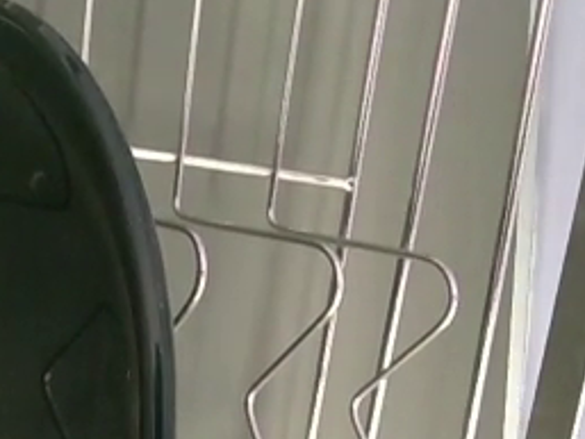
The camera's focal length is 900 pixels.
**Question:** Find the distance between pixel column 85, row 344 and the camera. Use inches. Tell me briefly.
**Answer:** Roughly 5.5 inches.

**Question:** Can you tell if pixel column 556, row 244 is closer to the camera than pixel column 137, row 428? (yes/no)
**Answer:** No.

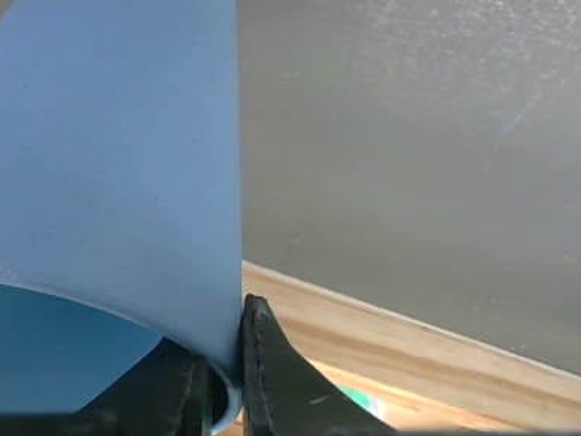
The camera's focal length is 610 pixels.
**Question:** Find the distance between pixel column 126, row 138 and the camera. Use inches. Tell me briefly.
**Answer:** Roughly 4.5 inches.

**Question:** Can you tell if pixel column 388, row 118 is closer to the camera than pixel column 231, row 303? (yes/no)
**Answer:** No.

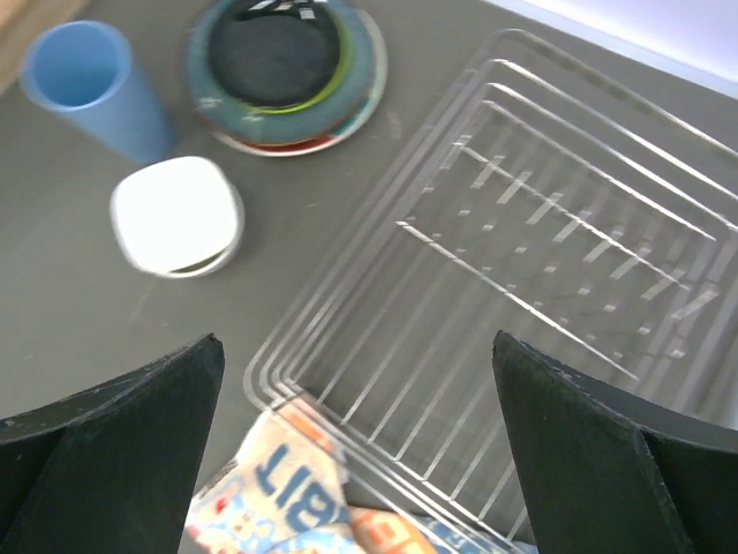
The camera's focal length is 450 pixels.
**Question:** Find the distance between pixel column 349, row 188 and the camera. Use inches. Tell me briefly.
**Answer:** Roughly 19.5 inches.

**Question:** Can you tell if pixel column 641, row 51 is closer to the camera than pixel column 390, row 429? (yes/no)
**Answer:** No.

